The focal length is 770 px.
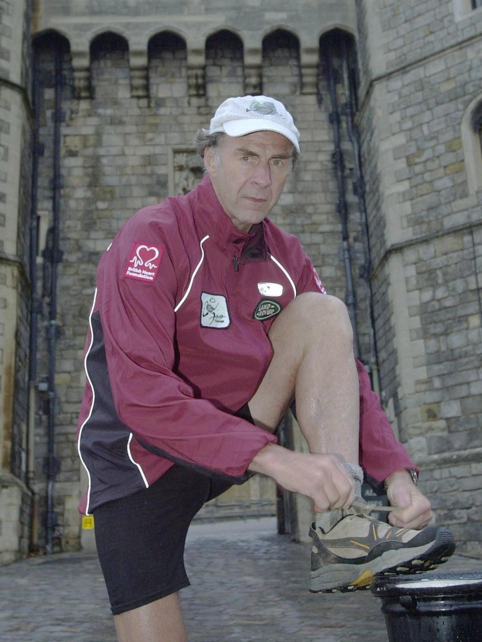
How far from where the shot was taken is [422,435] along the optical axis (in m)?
9.26

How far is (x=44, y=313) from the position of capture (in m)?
11.0

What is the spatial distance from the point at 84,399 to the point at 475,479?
738cm

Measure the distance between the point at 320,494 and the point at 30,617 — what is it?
13.7 feet

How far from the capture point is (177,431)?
168 centimetres

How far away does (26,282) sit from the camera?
10625 millimetres

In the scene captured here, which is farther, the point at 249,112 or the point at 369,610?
the point at 369,610

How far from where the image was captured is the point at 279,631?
172 inches

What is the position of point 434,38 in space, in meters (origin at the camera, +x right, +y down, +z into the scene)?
(2.59, -3.77, 10.27)

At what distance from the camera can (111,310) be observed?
188cm

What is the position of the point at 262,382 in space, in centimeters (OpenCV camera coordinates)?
(6, 17, 214)

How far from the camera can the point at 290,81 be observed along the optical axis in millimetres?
12273

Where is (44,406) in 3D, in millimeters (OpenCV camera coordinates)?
(-2736, 1200, 10727)

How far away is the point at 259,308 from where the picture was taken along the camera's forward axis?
2164 millimetres

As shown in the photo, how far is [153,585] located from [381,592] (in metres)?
0.63

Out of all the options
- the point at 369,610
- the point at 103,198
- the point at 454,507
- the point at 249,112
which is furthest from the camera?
the point at 103,198

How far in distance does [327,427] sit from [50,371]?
9328 millimetres

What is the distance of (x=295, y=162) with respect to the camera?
2.27m

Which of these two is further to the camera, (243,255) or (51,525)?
(51,525)

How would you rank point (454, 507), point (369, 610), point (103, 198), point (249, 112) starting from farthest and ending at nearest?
point (103, 198)
point (454, 507)
point (369, 610)
point (249, 112)

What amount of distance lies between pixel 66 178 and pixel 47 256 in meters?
1.31

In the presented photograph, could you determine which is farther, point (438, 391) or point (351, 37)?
point (351, 37)

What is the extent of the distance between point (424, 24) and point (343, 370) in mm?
9641
